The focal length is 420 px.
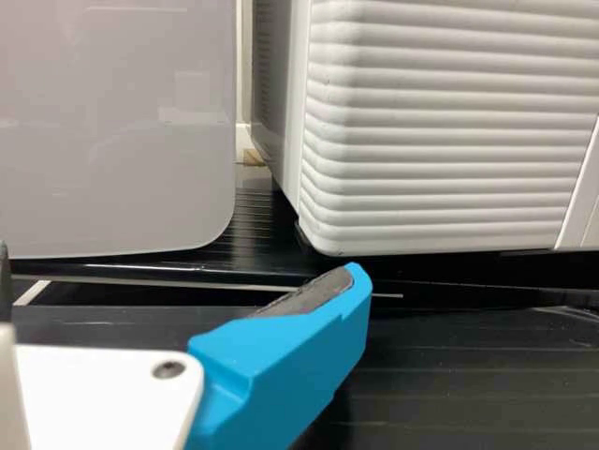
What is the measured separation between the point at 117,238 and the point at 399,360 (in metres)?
0.189

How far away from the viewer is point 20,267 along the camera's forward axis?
27.5 centimetres

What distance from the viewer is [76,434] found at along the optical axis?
6.1 cm

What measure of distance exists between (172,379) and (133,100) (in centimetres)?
20.3

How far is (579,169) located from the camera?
0.247 m

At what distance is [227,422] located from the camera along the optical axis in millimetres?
76

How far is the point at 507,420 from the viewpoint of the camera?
0.643ft

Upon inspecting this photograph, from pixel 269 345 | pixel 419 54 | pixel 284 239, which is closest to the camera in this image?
pixel 269 345

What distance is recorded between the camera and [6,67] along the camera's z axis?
0.725ft

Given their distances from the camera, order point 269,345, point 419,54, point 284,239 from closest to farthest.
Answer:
point 269,345 → point 419,54 → point 284,239

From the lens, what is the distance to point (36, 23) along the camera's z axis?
215 millimetres

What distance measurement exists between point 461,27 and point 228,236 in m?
0.214

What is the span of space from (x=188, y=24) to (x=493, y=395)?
246 mm

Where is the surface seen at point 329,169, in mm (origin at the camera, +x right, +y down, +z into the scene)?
(17, -30, 228)

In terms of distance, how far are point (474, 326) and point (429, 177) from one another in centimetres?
10.1

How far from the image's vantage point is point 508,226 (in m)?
0.259

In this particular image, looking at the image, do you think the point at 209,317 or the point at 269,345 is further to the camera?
the point at 209,317

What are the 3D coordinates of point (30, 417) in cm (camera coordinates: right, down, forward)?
(-4.0, 2.9, 6.3)

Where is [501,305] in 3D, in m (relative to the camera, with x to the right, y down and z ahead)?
(0.139, 0.056, 0.293)

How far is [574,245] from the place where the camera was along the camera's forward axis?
0.883ft

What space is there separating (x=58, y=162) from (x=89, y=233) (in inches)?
1.90

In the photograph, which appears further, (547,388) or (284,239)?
(284,239)
